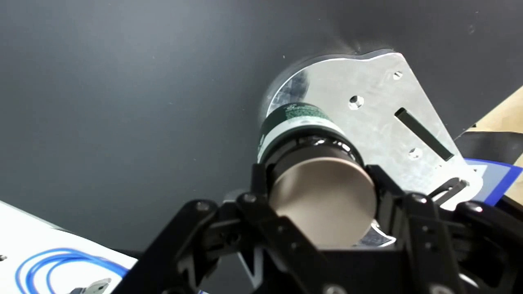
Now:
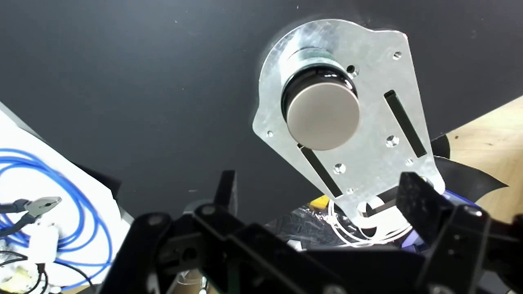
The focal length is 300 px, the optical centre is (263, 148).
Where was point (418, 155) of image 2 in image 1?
[446, 159]
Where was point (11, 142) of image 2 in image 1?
[50, 243]
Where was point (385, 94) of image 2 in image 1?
[396, 113]
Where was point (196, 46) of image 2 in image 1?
[196, 118]
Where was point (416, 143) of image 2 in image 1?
[440, 149]
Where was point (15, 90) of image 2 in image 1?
[42, 201]
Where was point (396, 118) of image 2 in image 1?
[413, 132]
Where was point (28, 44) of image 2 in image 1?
[41, 159]
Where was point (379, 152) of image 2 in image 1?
[405, 167]
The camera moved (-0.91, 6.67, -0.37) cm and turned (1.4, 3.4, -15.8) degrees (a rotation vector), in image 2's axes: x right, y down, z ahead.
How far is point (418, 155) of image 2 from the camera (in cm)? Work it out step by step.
Same point in image 1: (446, 159)
Lens distortion: small
Corrected for the turn = (446, 159) rotated by (-1.4, -3.4, 15.8) degrees = (413, 211)
Disparity in y = 211 − 155 = 56 px
Pixels from centre = 211 − 148 = 63 px
Depth = (focal length × move down − pixels from centre × move ahead) ÷ disparity = (300 × 6.67 − 63 × (-0.37)) ÷ 56 = (2001 − (-23.31)) ÷ 56 = 2024.31 ÷ 56 = 36.1 cm
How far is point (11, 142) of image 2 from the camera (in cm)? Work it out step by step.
Same point in image 1: (50, 243)
Lens distortion: small
Corrected for the turn = (50, 243) rotated by (-1.4, -3.4, 15.8) degrees = (1, 188)
Disparity in y = 188 − 142 = 46 px
Pixels from centre = 188 − 148 = 40 px
Depth = (focal length × move down − pixels from centre × move ahead) ÷ disparity = (300 × 6.67 − 40 × (-0.37)) ÷ 46 = (2001 − (-14.8)) ÷ 46 = 2015.8 ÷ 46 = 43.8 cm
